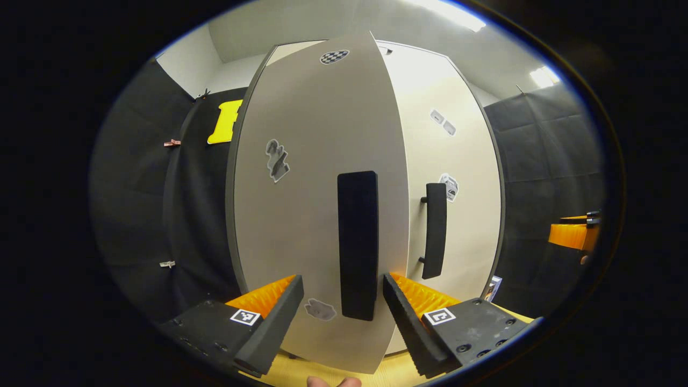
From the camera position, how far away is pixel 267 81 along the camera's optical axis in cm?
21.7

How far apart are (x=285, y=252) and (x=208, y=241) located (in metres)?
0.76

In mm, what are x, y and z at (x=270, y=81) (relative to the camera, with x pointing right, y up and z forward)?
(-126, 225, 214)

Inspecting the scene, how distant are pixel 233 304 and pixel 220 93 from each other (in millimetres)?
1229

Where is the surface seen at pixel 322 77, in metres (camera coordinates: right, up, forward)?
(-0.026, 0.175, 0.170)

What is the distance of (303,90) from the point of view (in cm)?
18.1

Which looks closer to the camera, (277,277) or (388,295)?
(388,295)

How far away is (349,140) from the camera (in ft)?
0.51

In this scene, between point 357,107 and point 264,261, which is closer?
point 357,107

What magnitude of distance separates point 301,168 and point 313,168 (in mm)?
16

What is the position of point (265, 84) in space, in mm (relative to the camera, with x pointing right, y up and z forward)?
(-138, 226, 219)

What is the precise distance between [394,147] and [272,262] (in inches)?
8.09

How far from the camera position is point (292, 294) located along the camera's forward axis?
108mm

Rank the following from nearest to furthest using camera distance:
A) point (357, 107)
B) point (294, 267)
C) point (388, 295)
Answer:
point (388, 295), point (357, 107), point (294, 267)

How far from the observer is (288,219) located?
0.598 feet

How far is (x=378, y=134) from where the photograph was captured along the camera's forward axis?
0.467 ft

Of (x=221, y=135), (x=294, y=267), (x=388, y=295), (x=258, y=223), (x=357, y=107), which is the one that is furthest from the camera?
(x=221, y=135)

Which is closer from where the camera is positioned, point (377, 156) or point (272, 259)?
point (377, 156)

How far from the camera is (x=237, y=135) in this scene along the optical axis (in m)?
0.23

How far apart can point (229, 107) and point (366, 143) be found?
3.244 feet

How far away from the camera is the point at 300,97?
0.18 metres

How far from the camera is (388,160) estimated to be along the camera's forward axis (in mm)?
139

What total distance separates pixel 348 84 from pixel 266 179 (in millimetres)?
162
